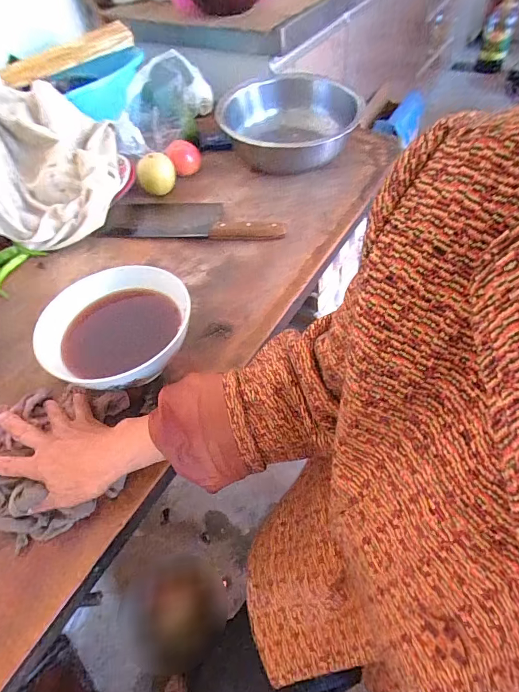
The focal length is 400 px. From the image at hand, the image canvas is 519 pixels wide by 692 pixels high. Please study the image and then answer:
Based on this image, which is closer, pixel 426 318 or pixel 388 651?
pixel 426 318

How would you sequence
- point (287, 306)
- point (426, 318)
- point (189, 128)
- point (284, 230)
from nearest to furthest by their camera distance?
1. point (426, 318)
2. point (287, 306)
3. point (284, 230)
4. point (189, 128)

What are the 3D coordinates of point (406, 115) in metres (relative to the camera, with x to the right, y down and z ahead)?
(0.510, -0.801, 1.391)

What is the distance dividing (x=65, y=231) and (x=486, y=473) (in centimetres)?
64.3

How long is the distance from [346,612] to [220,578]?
58.0cm

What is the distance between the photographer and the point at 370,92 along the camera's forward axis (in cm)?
143.3

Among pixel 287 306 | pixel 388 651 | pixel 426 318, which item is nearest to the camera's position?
pixel 426 318

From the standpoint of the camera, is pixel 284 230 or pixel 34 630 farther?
pixel 284 230

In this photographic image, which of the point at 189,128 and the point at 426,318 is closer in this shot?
the point at 426,318

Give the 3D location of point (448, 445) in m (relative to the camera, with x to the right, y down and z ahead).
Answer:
(0.101, 0.054, 0.215)

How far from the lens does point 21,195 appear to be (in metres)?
0.673

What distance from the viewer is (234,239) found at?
2.098ft

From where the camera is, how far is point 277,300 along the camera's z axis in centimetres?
56.6

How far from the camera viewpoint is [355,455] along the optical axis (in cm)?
27.0

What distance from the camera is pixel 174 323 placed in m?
0.502

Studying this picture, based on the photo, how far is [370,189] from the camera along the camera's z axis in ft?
2.297

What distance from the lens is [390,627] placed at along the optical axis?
0.893 feet

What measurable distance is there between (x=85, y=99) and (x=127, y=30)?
225 mm

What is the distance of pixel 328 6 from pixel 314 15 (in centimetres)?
9.0

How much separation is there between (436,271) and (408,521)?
0.493ft

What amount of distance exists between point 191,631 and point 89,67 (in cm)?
121.3

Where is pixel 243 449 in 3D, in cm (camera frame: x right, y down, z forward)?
(-1.5, 9.7, 37.5)

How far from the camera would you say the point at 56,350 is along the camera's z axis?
0.430 meters
